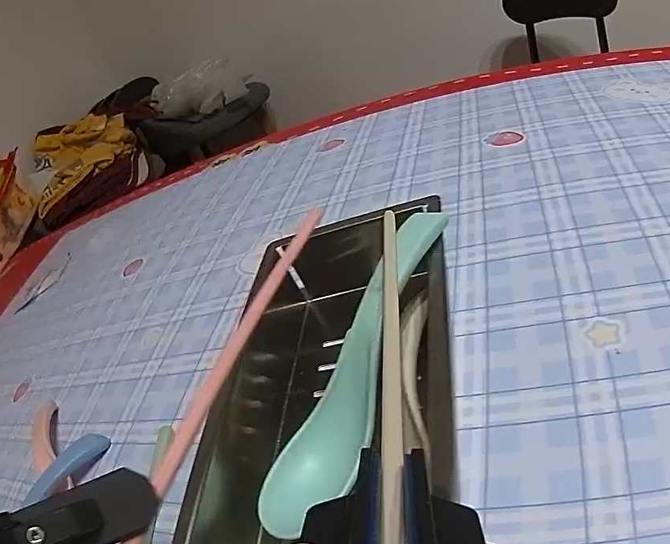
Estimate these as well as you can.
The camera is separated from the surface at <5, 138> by 946 millimeters.
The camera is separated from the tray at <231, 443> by 187 millimeters.
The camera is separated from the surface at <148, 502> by 126 millimeters.
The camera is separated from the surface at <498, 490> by 152 millimeters.
